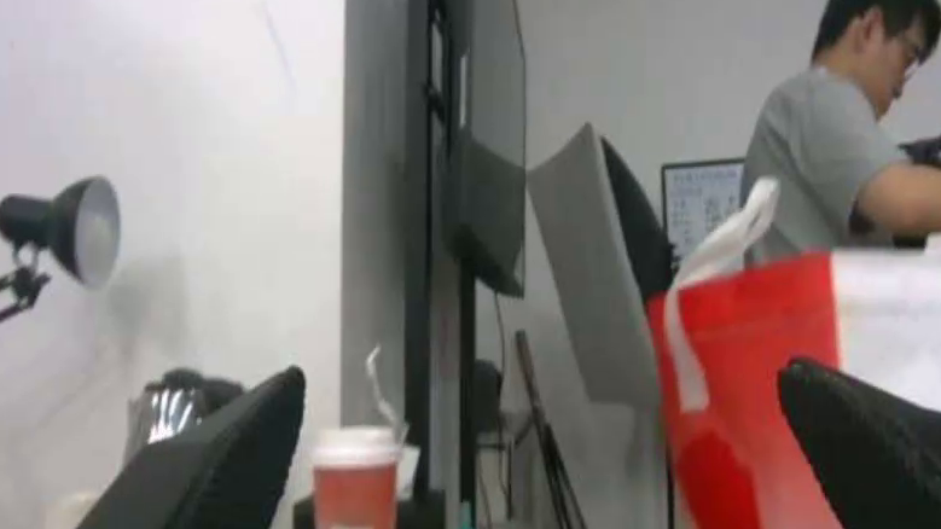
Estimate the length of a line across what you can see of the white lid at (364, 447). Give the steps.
Physical size ≈ 7.8 cm
Edges: (314, 447), (401, 447)
Size in pixels = 401 - 314 = 87 px
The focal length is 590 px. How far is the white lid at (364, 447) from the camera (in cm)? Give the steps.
Distance from the camera = focal length × physical size / size in pixels = 590 × 7.8 / 87 = 52.9 cm
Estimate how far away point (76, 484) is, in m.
1.011
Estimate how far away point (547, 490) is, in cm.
321.6
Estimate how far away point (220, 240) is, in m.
0.993
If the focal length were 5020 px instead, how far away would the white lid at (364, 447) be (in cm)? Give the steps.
Distance from the camera = focal length × physical size / size in pixels = 5020 × 7.8 / 87 = 450.1 cm
